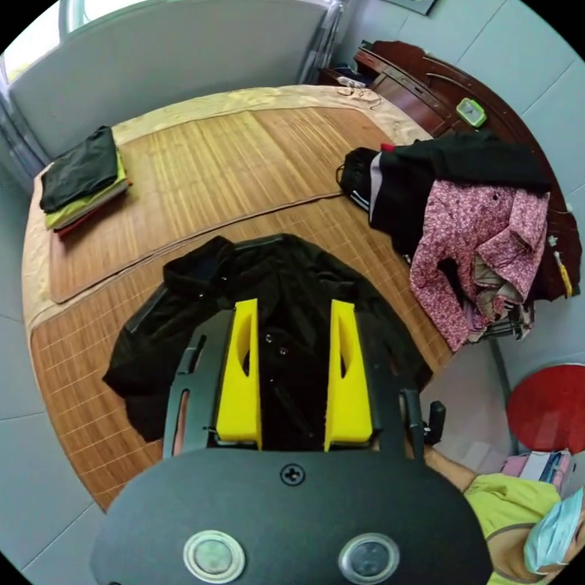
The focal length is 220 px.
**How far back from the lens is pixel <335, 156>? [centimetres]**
83.3

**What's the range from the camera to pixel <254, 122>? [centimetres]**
81.5

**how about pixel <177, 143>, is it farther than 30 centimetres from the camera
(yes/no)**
Yes

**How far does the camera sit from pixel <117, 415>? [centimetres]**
38.4

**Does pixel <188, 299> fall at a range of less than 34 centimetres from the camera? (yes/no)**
No

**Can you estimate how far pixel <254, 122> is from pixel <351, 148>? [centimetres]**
46.9

